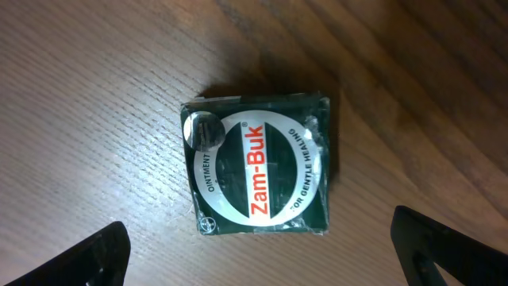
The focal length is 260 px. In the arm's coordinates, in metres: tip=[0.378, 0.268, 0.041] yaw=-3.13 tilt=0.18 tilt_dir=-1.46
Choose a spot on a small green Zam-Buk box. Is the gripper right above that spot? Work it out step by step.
Small green Zam-Buk box: at (256, 137)
Where the gripper would land: (252, 206)
Offset right in the picture ≈ 0.001 m
Offset up in the picture ≈ 0.032 m
Picture right, in the arm's axes = (cos(yaw), sin(yaw)) = (cos(-3.13), sin(-3.13)) = (-1.000, -0.012)
Picture up, in the arm's axes = (-sin(yaw), cos(yaw)) = (0.012, -1.000)
Move = offset right × picture right + offset up × picture up = 0.001 × (-1.000, -0.012) + 0.032 × (0.012, -1.000) = (-0.001, -0.032) m
New position = tip + move = (0.378, 0.268) + (-0.001, -0.032) = (0.377, 0.236) m
Distance to move = √((-0.001)² + (-0.032)²) = 0.032 m
Lined up (within 0.02 m)? 0.032 ≥ 0.02, so no
